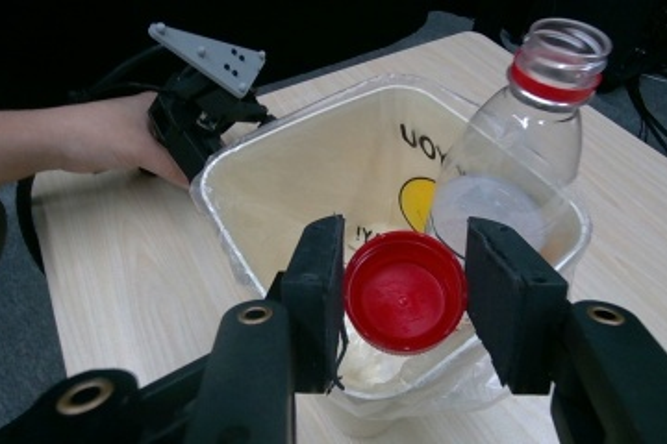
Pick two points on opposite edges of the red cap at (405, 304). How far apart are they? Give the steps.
Actual size ≈ 2.9 cm
Endpoints: (405, 230), (405, 354)
Size in pixels = 354 - 230 = 124 px
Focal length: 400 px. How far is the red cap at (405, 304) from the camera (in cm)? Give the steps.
Depth = focal length × actual size / size in pixels = 400 × 2.9 / 124 = 9.4 cm
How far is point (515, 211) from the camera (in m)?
0.181
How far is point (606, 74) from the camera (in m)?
1.511
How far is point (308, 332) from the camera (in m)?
0.075
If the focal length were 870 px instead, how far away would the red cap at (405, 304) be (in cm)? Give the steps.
Depth = focal length × actual size / size in pixels = 870 × 2.9 / 124 = 20.3 cm
